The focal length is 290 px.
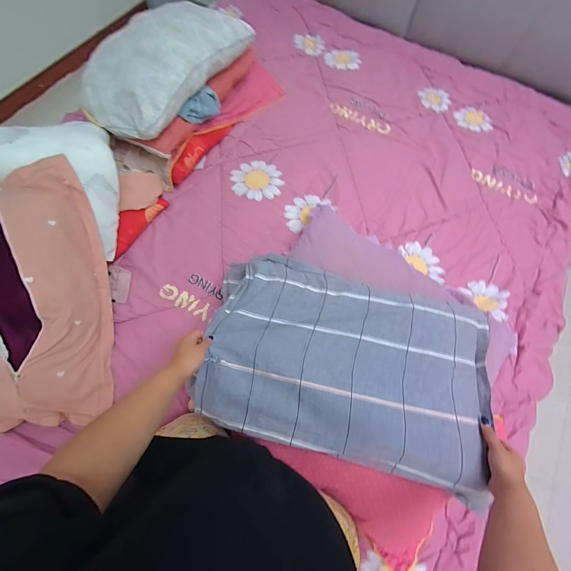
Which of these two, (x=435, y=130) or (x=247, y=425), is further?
(x=435, y=130)

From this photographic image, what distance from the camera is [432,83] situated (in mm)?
1190

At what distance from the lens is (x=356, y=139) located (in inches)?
42.14

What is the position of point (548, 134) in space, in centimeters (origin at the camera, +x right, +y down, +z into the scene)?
(102.0, -58.6, 111.7)

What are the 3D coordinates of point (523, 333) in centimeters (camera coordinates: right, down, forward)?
(68.0, 13.8, 82.2)

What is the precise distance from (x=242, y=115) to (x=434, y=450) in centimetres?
115.5

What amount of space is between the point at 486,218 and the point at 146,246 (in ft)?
3.677

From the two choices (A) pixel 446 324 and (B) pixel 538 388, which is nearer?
(A) pixel 446 324

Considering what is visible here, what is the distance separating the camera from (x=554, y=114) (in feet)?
3.776

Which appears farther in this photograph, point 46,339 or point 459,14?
point 459,14

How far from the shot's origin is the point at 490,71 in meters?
1.258

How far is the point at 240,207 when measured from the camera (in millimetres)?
955

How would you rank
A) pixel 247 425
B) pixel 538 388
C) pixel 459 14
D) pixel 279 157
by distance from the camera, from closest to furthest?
pixel 247 425
pixel 538 388
pixel 279 157
pixel 459 14

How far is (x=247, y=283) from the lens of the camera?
661 millimetres

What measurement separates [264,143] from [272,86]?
252mm

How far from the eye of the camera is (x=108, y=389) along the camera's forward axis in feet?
2.482

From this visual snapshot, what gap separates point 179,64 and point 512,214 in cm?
116.7

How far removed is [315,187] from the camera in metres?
0.989

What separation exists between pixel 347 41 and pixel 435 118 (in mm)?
550

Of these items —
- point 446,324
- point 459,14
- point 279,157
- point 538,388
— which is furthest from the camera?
point 459,14

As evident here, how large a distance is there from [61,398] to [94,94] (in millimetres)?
834

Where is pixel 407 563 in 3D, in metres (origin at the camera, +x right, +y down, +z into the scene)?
(0.270, 0.617, 0.639)

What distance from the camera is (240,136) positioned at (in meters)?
1.052
